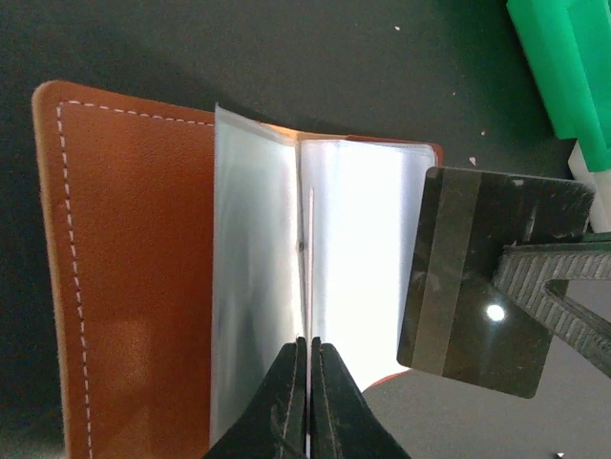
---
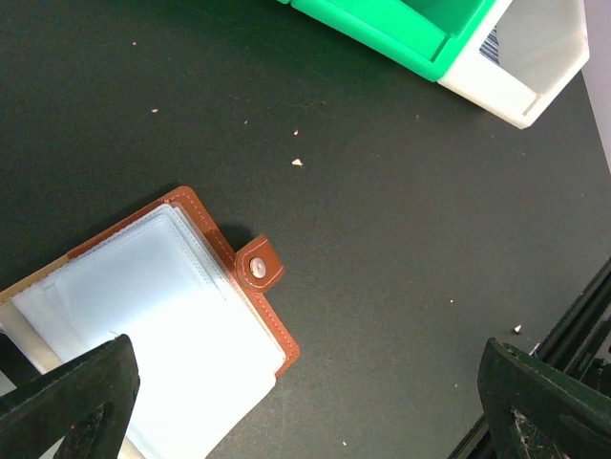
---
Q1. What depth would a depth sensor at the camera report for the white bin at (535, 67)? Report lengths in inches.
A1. It's 11.9 inches away.

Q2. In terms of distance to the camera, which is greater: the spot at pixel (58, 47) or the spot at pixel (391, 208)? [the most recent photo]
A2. My answer is the spot at pixel (391, 208).

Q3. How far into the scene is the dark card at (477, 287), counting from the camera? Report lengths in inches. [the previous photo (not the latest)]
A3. Somewhere near 5.4 inches.

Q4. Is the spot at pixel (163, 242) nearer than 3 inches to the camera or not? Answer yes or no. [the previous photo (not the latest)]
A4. no

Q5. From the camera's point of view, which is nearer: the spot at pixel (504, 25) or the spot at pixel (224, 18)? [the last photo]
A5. The spot at pixel (224, 18) is closer.

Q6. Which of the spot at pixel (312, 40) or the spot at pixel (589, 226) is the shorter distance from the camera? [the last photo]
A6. Pretty sure it's the spot at pixel (312, 40).

